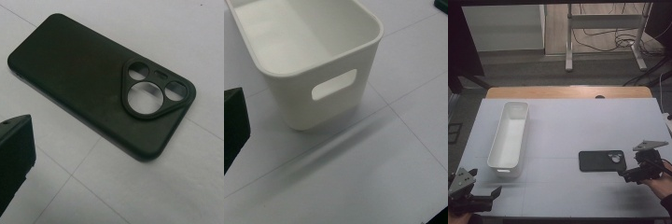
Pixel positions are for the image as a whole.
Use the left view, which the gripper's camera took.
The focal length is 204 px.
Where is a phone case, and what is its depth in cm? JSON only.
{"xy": [95, 104], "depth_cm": 16.9}
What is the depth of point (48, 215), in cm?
14.9
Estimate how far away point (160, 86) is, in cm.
16.9
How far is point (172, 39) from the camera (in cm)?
20.0
